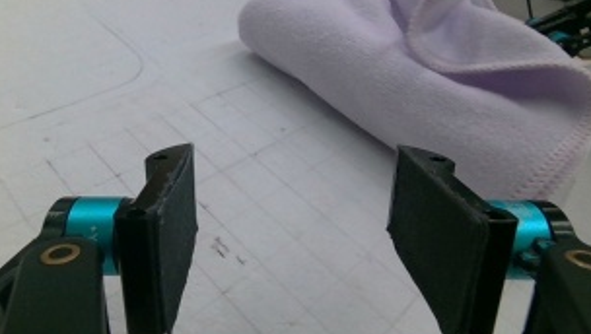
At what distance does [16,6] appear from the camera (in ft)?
0.840

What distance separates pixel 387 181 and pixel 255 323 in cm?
10.3

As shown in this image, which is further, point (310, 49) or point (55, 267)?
point (310, 49)

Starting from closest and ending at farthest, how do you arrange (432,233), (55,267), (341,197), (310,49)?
1. (55,267)
2. (432,233)
3. (341,197)
4. (310,49)

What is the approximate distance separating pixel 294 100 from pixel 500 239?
0.186 metres

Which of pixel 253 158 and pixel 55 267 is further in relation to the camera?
pixel 253 158

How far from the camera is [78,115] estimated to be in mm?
198

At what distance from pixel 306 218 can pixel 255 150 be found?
0.046 meters

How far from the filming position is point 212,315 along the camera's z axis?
0.143m

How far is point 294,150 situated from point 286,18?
80mm

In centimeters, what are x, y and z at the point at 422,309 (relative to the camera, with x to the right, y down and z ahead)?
(4.8, 5.4, 16.7)

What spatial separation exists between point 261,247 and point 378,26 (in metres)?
0.142

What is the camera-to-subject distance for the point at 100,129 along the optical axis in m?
0.195

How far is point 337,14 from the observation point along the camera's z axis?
0.768 ft

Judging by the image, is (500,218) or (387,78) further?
(387,78)

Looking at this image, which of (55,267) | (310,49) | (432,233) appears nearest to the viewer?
(55,267)

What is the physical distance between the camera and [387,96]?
0.703 feet

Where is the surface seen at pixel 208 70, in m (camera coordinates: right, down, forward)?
(-0.053, -0.059, 0.252)

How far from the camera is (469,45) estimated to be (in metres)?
0.219

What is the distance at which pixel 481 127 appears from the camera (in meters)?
0.196

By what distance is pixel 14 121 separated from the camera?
0.185 meters

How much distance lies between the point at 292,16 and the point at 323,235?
0.422 ft

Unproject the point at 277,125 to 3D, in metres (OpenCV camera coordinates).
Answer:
(-0.010, -0.023, 0.228)
